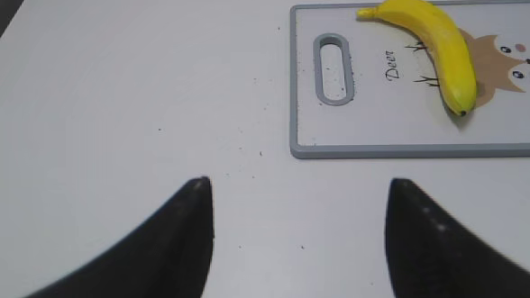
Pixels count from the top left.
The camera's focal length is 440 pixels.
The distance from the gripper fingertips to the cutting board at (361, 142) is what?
approx. 0.306 metres
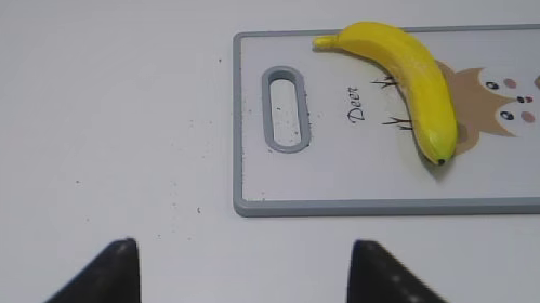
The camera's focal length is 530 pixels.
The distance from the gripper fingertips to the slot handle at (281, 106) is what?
approx. 0.378 metres
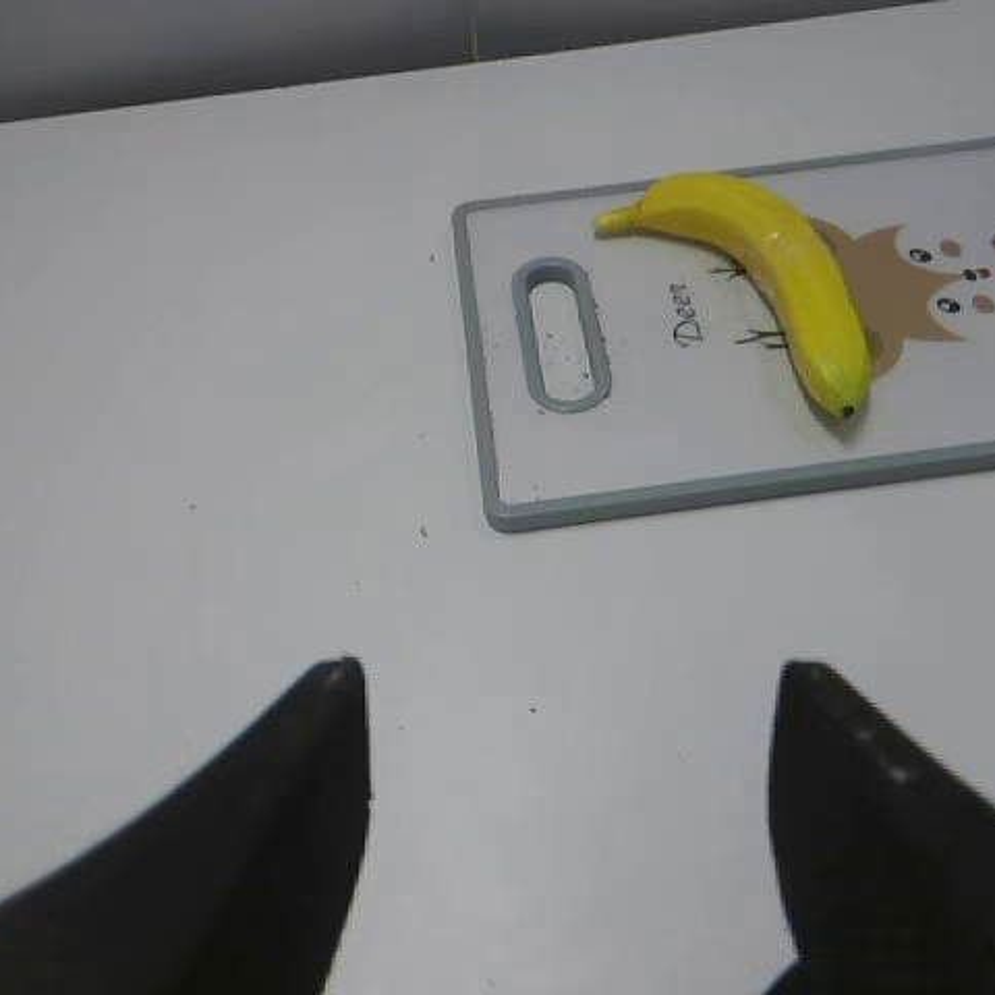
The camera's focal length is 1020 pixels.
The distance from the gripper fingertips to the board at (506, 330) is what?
approx. 0.410 metres
